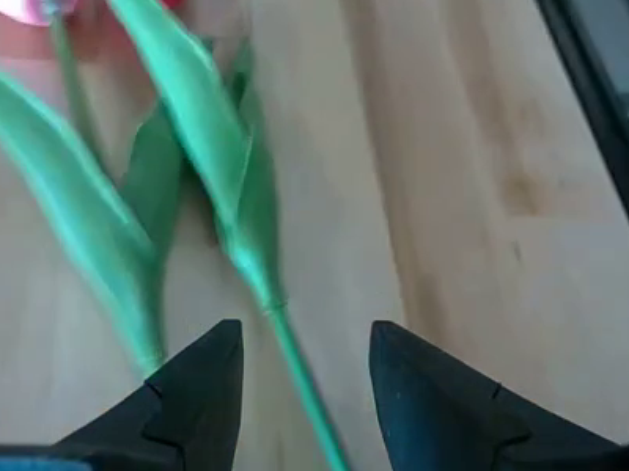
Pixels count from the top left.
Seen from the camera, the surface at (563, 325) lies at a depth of 161 mm.
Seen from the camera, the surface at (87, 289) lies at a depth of 124 mm.
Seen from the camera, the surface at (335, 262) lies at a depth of 148 mm.
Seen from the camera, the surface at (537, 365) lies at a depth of 152 mm.
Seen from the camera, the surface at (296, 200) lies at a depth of 155 mm.
